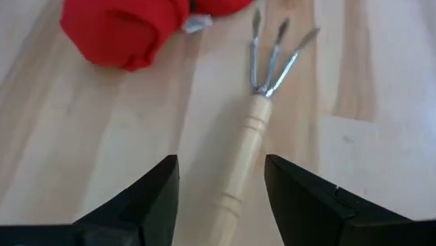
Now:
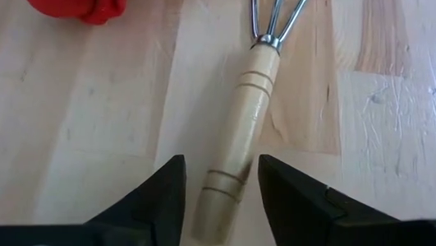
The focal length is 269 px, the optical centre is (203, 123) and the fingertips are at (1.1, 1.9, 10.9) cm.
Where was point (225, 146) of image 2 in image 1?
[228, 172]
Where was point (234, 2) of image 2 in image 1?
[238, 57]
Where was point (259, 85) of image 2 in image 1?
[255, 127]
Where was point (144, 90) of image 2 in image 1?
[165, 126]
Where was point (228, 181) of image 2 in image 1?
[229, 200]
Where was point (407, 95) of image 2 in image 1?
[372, 137]
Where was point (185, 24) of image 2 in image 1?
[199, 73]
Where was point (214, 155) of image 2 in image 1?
[219, 179]
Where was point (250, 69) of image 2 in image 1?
[249, 114]
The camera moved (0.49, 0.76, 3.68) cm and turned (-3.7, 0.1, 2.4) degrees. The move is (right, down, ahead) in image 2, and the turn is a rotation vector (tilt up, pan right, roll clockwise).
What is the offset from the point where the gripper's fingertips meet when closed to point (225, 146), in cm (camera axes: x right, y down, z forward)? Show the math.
Match in image 1: (228, 172)
Lens distortion: small
Corrected for the turn = (228, 172) rotated by (3.7, -0.1, -2.4) degrees = (229, 153)
Parallax in y = 153 − 146 = 7 px, too small to triangulate
Depth ≈ 11.3 cm
Right of the camera = (x − centre x) × depth ÷ focal length = (225 − 203) × 11.3 ÷ 269 = 0.9 cm
Down from the camera = (y − centre y) × depth ÷ focal length = (146 − 123) × 11.3 ÷ 269 = 1.0 cm
Offset = (right, down, depth) − fingertips = (0.9, 1.0, 11.3) − (1.1, 1.9, 10.9) = (-0.2, -0.9, 0.4) cm
If I closed now, would that point be between the fingertips? maybe
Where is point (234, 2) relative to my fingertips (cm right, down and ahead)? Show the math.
Match in image 1: (238, 57)
Lens distortion: small
Corrected for the turn = (238, 57) rotated by (3.7, -0.1, -2.4) degrees = (235, 37)
Parallax in y = 37 − 2 = 35 px
Pixels from centre = 37 − 123 = -86 px
Depth = (focal length × move down − pixels from centre × move ahead) ÷ parallax = (269 × 0.76 − (-86) × 3.68) ÷ 35 = (204.44 − (-316.48)) ÷ 35 = 520.92 ÷ 35 = 14.9 cm
Right of the camera = (x − centre x) × depth ÷ focal length = (234 − 203) × 14.9 ÷ 269 = 1.7 cm
Down from the camera = (y − centre y) × depth ÷ focal length = (2 − 123) × 14.9 ÷ 269 = -6.7 cm
Offset = (right, down, depth) − fingertips = (1.7, -6.7, 14.9) − (1.1, 1.9, 10.9) = (0.6, -8.6, 4.0) cm
If I closed now, would that point be between the fingertips? no
